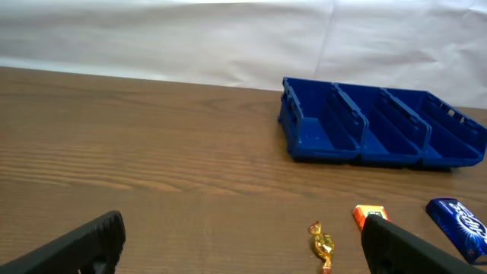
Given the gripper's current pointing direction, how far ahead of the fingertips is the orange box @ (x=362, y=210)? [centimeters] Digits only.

17.3

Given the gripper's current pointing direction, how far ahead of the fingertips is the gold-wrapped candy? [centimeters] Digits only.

11.7

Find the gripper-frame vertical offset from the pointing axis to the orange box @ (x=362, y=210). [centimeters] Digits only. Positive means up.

-14.4

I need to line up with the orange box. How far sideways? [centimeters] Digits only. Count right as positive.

14.5

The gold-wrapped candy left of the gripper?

nope

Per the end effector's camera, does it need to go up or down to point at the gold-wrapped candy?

down

